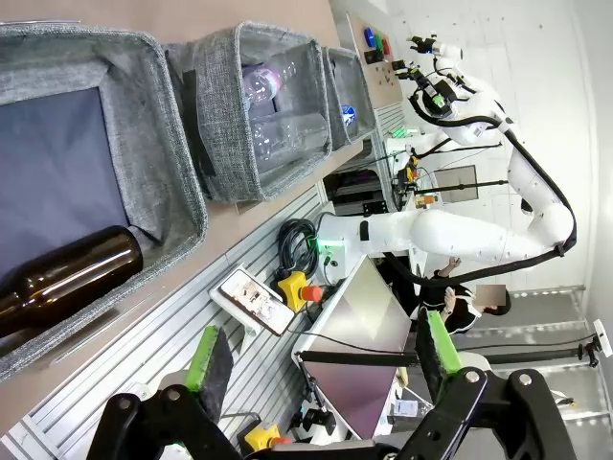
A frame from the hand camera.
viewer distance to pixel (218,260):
0.661 m
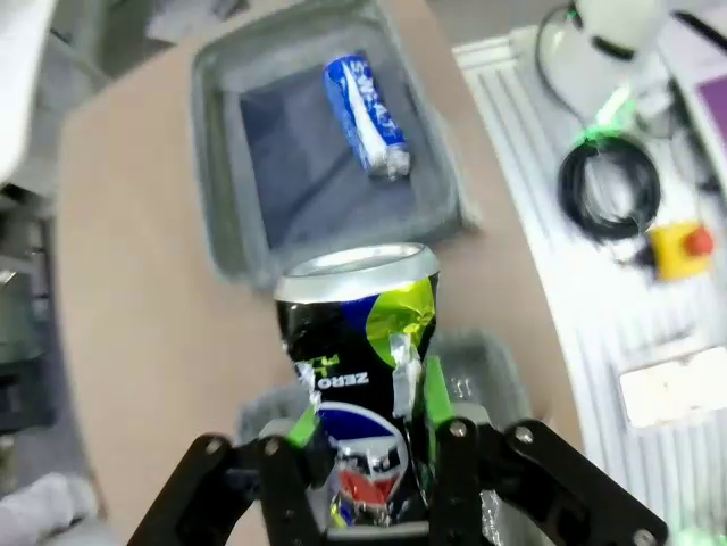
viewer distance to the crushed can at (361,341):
0.112 m
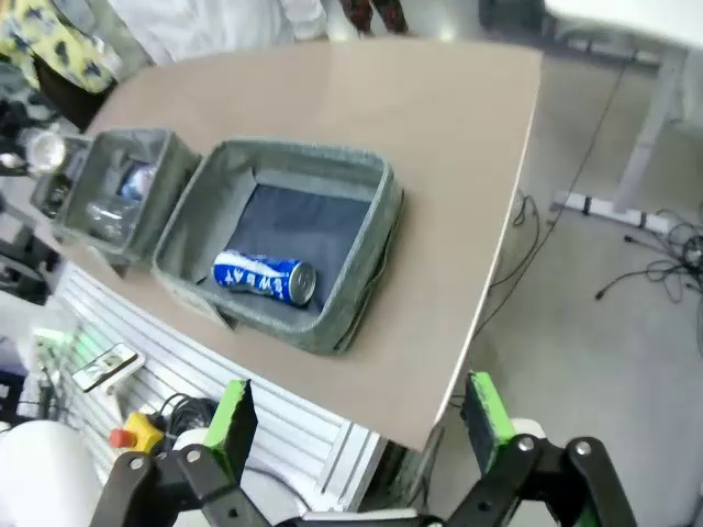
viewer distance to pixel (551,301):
1.181 m
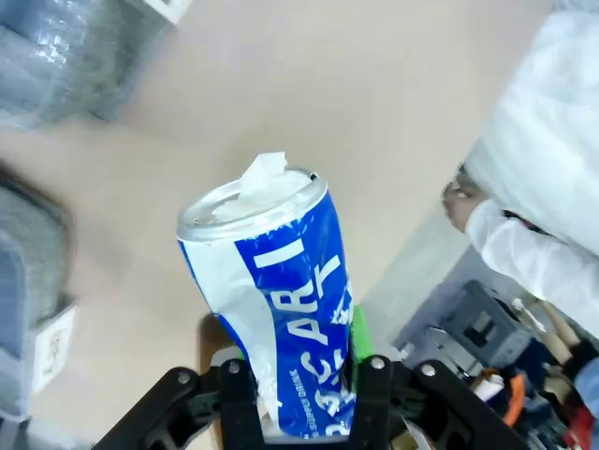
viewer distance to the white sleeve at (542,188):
0.368 m
